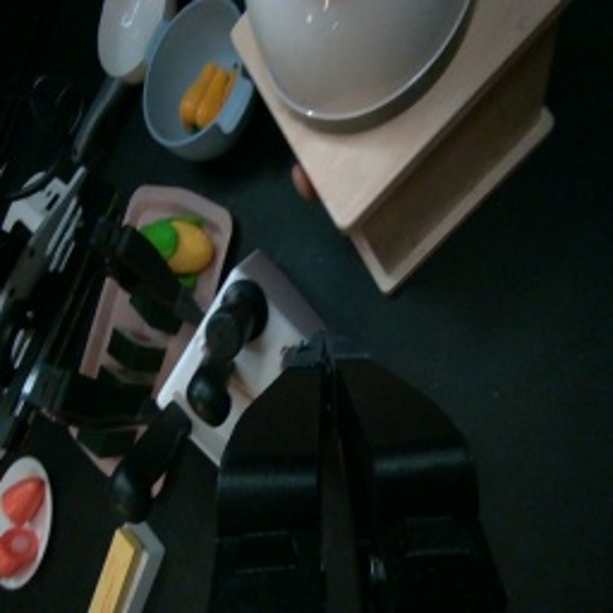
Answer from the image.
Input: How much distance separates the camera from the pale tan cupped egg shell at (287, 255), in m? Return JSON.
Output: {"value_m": null}
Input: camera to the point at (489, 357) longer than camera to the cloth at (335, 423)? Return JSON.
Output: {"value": null}
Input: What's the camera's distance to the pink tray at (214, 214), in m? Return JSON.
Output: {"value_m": 0.377}
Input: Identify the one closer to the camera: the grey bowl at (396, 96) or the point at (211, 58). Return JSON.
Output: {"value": "grey bowl at (396, 96)"}
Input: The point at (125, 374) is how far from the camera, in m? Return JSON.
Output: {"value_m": 0.364}
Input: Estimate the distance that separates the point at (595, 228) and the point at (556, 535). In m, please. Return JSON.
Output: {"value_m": 0.150}
